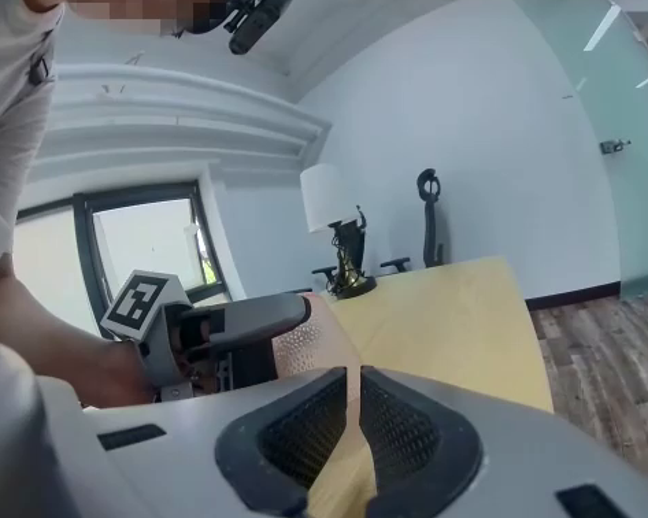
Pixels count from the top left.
Operator: distance from camera to the surface at (252, 404)?
[a] 6 cm [b] 3 cm
Robot: [a] 6 cm
Operator: Which is nearer to us in this shot, the surface at (421, 170) or the surface at (276, 126)?
[a] the surface at (276, 126) [b] the surface at (421, 170)
Robot: [b] the surface at (421, 170)
Operator: What distance is the surface at (267, 228) from the camera at?
[a] 171 cm [b] 95 cm
Robot: [a] 171 cm
